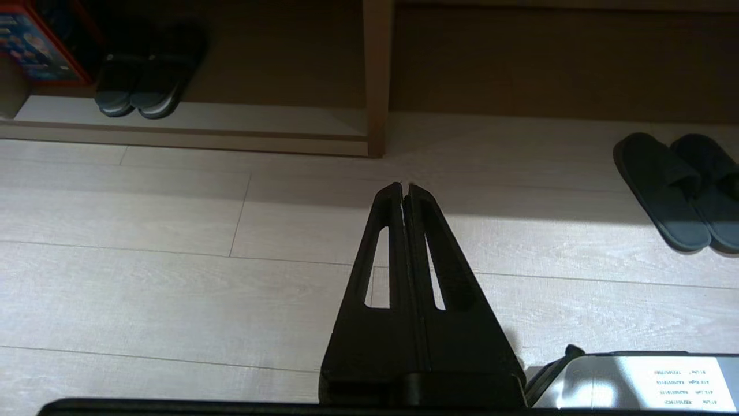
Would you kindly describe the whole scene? A black gripper with closed fingers points over a pale floor with visible seams, toward a low wooden shelf unit. A pair of dark slippers lies on the floor at the right, and another dark pair sits inside the shelf unit at the upper left beside a red and blue item. A shiny pale object with printed text is at the lower right.
What's the spatial distance between pixel (303, 348) and the shoe shelf seen at (190, 118)? [mm] Leave out the unit. 540
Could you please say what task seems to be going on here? The gripper may be about to pick up footwear and tidy it onto the shelf, though it isn't holding anything yet.
How far apart are the floor seen at (174, 231) and the slippers seen at (678, 190) in real space, point to point? [mm] Leave out the unit. 1036
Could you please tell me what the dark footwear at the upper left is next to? It is next to a red and blue item, inside the wooden shelf unit.
Guess how far the slippers seen at (678, 190) is from the lens. [mm] Leave out the unit. 756
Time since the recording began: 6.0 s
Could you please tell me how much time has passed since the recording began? 6.0 s
